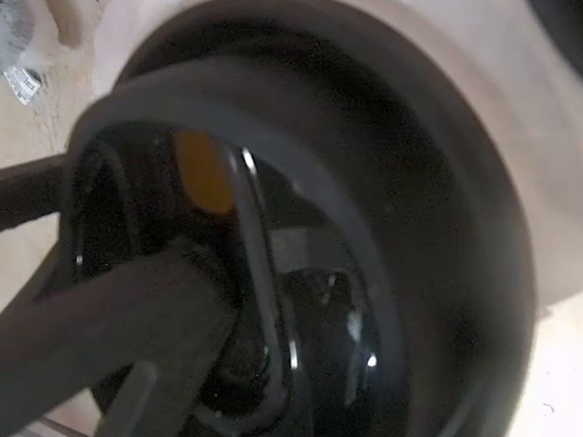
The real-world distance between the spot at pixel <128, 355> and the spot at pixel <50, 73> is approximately 0.320 m.
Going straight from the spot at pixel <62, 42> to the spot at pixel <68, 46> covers 0.005 m.
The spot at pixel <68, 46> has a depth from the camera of 0.350 m.
